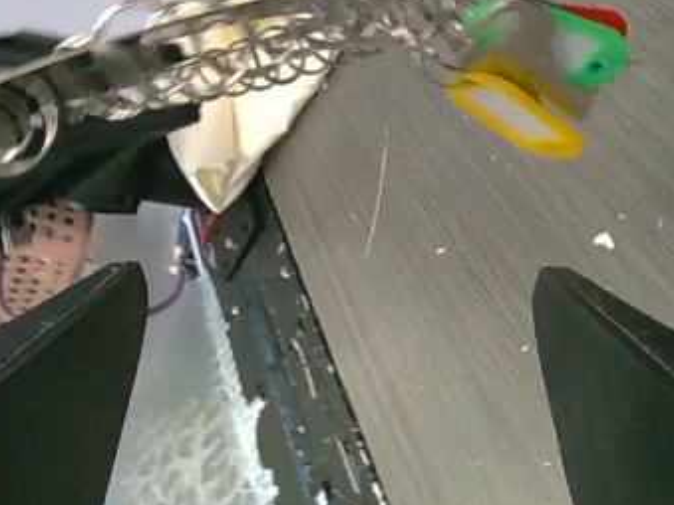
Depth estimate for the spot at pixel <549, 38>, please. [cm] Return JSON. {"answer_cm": 19.4}
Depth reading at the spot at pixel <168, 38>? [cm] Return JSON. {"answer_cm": 17.7}
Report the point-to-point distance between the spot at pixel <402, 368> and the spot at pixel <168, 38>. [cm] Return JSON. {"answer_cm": 28.6}
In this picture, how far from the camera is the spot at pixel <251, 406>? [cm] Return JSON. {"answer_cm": 57.2}
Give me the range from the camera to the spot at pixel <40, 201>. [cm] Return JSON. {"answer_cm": 26.4}
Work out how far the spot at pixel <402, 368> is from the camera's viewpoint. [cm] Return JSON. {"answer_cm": 43.0}
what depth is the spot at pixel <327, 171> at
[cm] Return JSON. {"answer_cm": 52.8}
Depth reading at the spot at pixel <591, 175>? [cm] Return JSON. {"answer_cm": 33.1}
